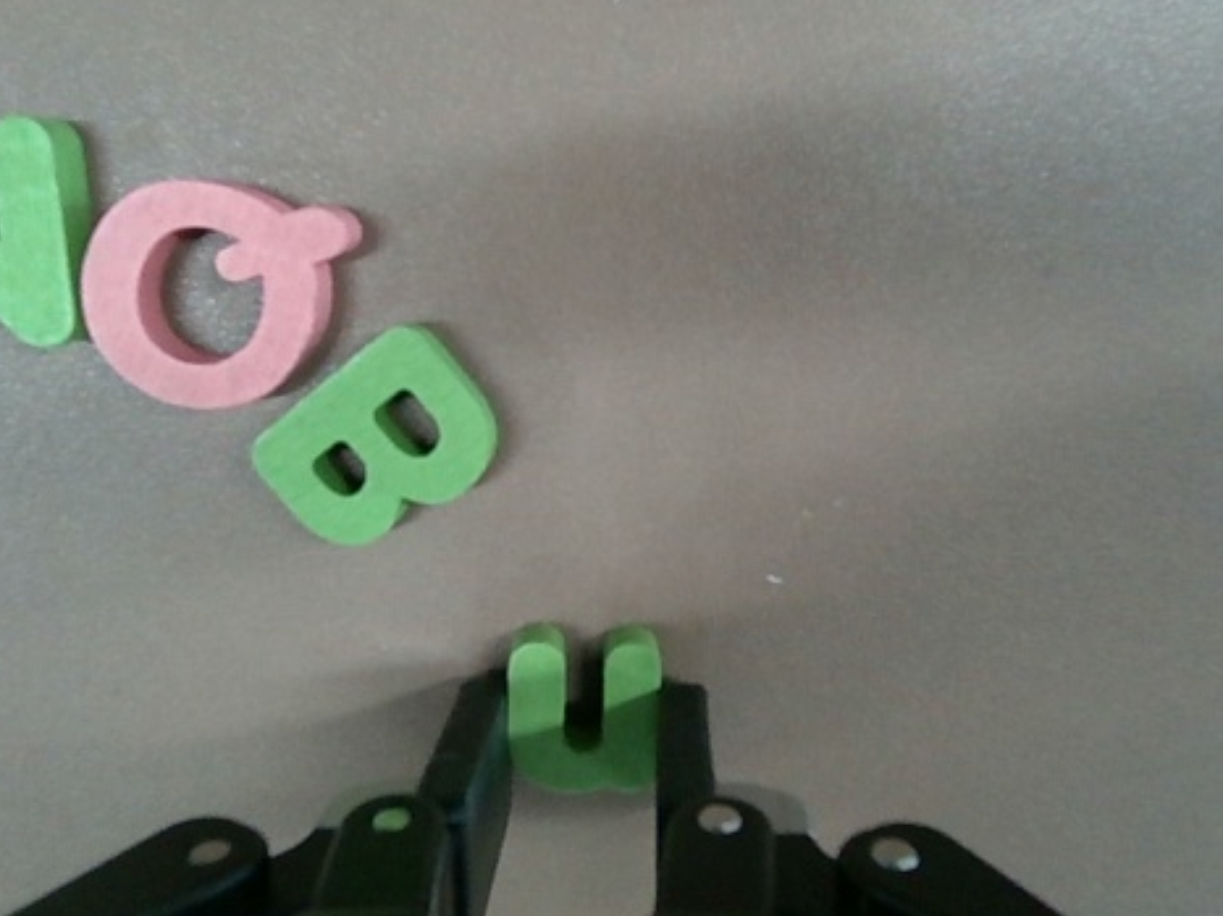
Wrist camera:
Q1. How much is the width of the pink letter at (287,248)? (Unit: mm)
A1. around 34 mm

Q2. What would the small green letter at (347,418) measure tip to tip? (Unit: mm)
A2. around 32 mm

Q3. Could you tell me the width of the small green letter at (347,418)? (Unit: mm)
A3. around 22 mm

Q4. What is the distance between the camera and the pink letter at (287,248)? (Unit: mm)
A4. around 140 mm

